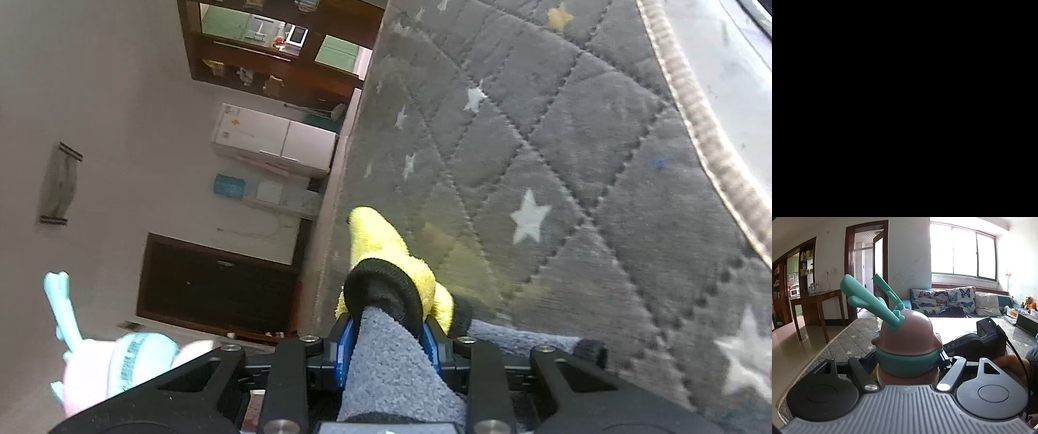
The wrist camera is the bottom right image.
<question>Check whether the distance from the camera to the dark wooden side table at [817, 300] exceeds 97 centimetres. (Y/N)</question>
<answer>Y</answer>
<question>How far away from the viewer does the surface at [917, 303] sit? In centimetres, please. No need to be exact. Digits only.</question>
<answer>215</answer>
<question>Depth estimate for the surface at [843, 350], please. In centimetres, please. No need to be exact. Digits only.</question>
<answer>42</answer>
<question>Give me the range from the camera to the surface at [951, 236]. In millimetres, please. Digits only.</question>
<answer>2482</answer>
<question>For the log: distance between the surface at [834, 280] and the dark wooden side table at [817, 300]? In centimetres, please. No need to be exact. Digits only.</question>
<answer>87</answer>
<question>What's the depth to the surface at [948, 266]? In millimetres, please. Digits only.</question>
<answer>2782</answer>
